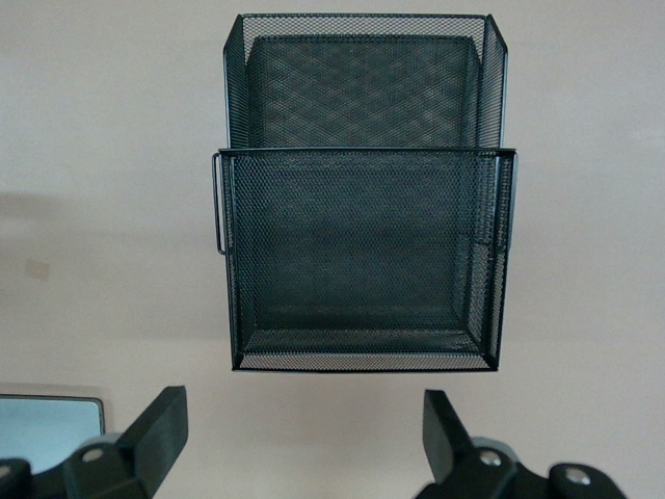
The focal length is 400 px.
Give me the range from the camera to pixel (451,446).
Approximately 114 mm

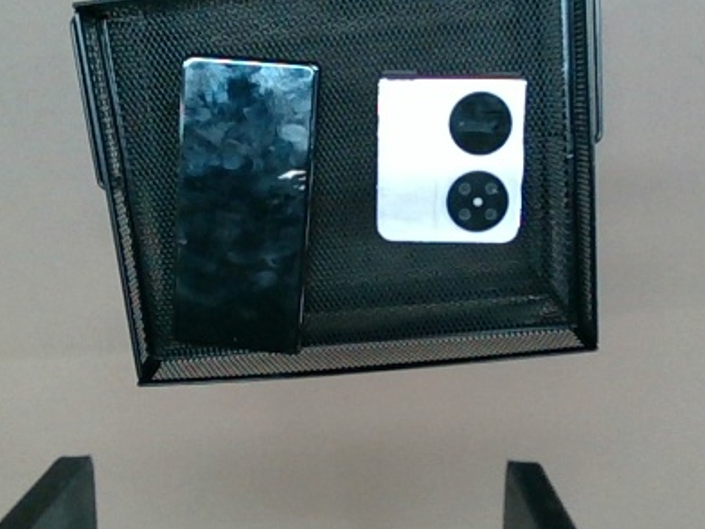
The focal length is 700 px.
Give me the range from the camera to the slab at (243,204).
Approximately 368 mm

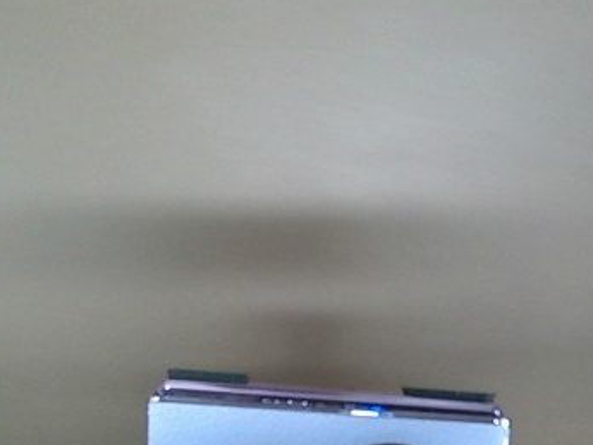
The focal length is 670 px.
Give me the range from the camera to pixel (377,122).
Approximately 310 mm

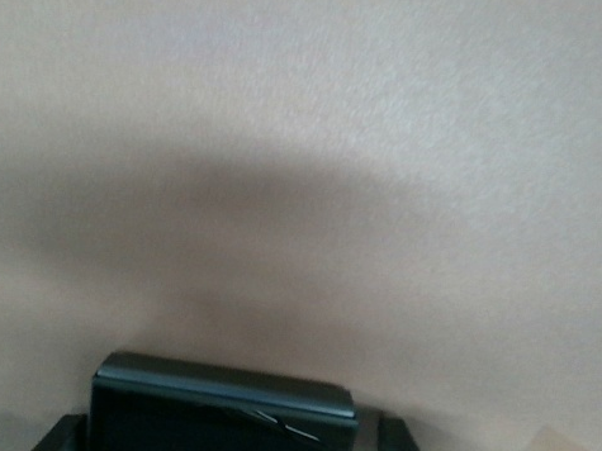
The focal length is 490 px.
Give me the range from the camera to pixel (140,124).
Approximately 133 mm

